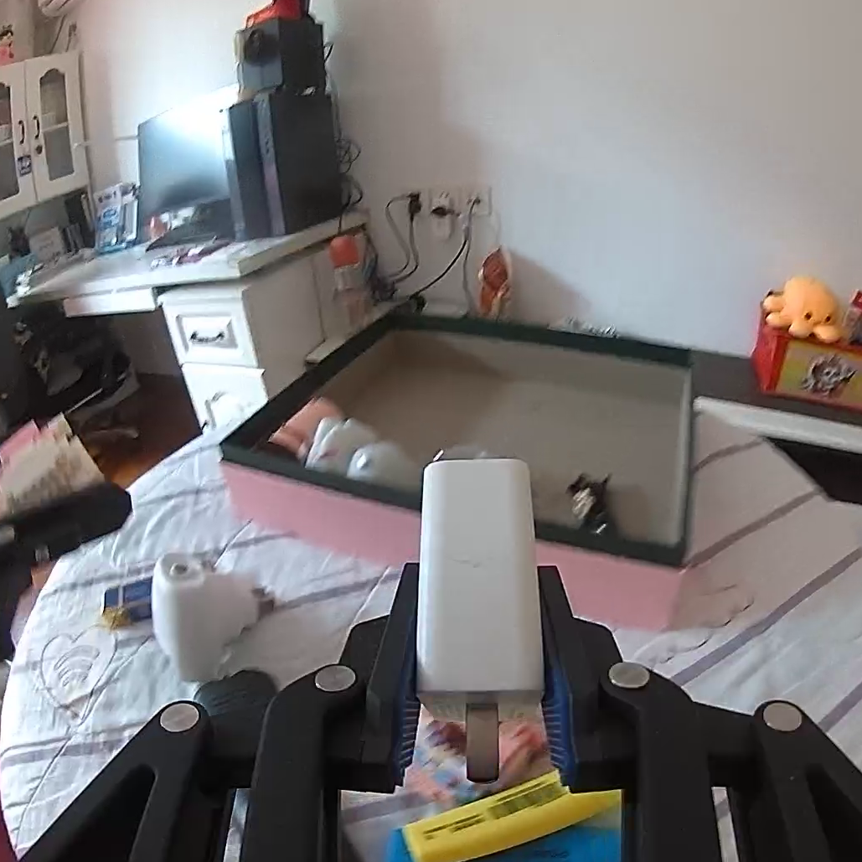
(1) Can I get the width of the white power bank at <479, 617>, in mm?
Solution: 21 millimeters.
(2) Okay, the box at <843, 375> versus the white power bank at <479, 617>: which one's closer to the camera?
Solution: The white power bank.
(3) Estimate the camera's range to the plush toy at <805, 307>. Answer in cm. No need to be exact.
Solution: 95 centimeters.
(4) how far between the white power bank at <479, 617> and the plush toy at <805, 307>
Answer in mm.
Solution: 1187 millimeters.
